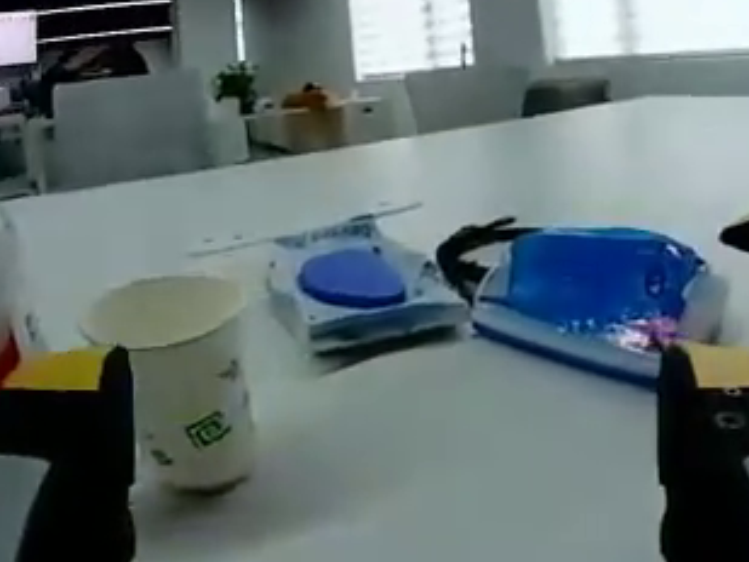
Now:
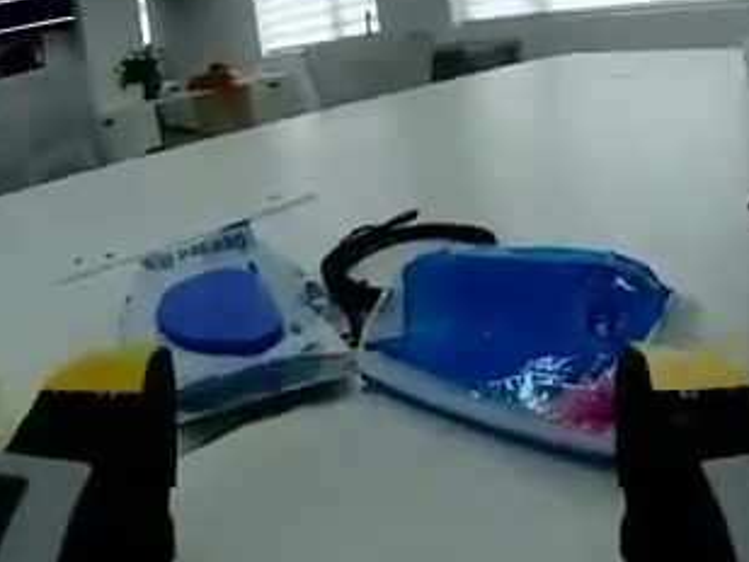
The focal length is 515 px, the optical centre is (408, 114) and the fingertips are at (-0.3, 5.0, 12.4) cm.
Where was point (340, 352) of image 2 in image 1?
[459, 303]
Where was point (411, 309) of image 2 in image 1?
[515, 274]
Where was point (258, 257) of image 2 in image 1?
[380, 243]
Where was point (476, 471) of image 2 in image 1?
[566, 394]
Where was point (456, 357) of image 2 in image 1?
[550, 306]
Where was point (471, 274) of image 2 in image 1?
[562, 248]
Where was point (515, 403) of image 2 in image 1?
[594, 337]
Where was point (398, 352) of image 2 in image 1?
[505, 302]
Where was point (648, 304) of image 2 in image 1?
[687, 267]
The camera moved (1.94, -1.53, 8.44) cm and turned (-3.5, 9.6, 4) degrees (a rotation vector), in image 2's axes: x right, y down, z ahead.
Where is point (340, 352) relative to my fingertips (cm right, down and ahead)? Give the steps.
In image 1: (459, 303)
Lens distortion: too large to triangulate
Depth by eye ≈ 22.1 cm
Right of the camera ≈ -3.2 cm
Down from the camera ≈ 11.1 cm
From the fingertips = (right, down, depth) - fingertips = (-3.2, 11.1, 22.1) - (-0.3, 5.0, 12.4) = (-2.9, 6.1, 9.7) cm
Would the fingertips close on that exact spot? no
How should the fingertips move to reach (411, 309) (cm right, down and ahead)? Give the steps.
In image 1: (515, 274)
Lens distortion: small
With the camera's turn undone = (515, 274) rotated by (3.5, -9.6, -4) degrees = (436, 232)
Parallax in y = 232 - 309 = -77 px
Pixels from centre = 232 - 114 = 118 px
Depth = (focal length · move down - pixels from centre · move ahead) / parallax = (515 · (-1.53) - 118 · 8.44) / (-77) = (-787.95 - 995.92) / (-77) = -1783.87 / (-77) = 23.2 cm
Right of the camera ≈ 0.1 cm
Down from the camera ≈ 9.2 cm
From the fingertips = (right, down, depth) - fingertips = (0.1, 9.2, 23.2) - (-0.3, 5.0, 12.4) = (0.4, 4.2, 10.8) cm
Would the fingertips close on that exact spot? no
